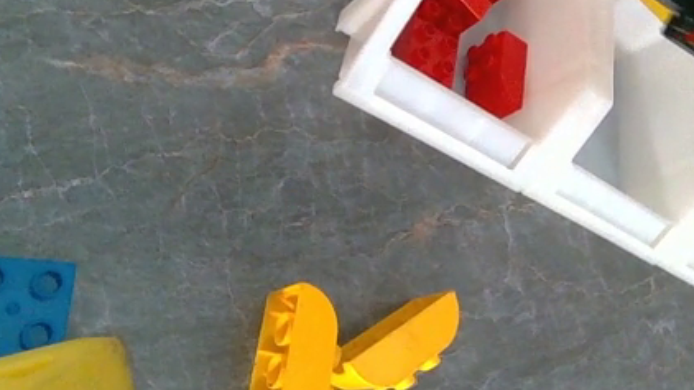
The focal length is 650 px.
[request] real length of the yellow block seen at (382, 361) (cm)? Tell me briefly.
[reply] About 6.0 centimeters.
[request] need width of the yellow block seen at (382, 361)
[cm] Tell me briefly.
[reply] 2.6 centimeters
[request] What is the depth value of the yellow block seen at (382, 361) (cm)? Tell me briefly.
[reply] I'd estimate 25.9 centimeters.
